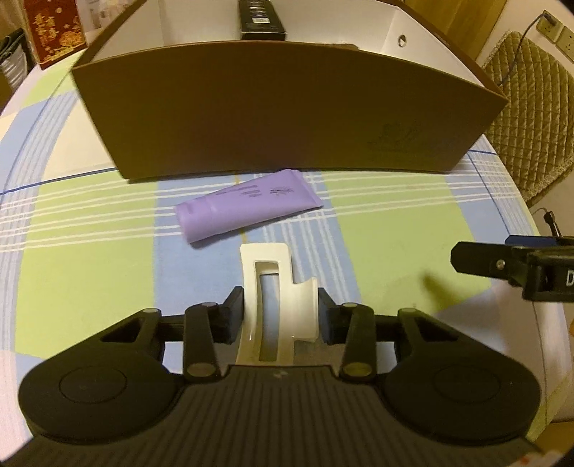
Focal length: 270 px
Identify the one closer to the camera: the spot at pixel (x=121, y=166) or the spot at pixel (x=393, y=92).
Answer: spot at pixel (x=393, y=92)
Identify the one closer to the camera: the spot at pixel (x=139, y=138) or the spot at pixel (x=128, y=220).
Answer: spot at pixel (x=139, y=138)
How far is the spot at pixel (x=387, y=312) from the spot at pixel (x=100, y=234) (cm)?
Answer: 23.7
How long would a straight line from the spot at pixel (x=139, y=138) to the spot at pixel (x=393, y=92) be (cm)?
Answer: 18.3
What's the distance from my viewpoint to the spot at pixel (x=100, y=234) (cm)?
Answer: 18.5
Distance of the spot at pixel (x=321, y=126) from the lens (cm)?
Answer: 18.5
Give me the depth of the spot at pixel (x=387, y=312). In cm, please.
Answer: 18.3
